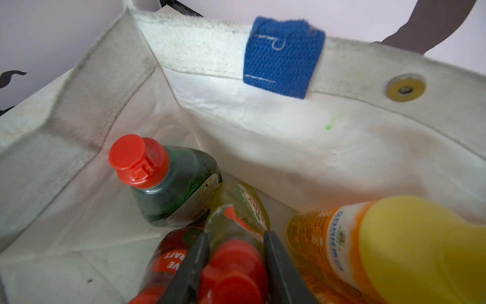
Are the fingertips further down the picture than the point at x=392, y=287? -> No.
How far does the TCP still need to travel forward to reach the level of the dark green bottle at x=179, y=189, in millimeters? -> 43 millimeters along the approach axis.
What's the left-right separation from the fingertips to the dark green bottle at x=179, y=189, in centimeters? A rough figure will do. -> It's 5 centimeters left.
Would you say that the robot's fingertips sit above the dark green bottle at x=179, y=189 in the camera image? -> No.
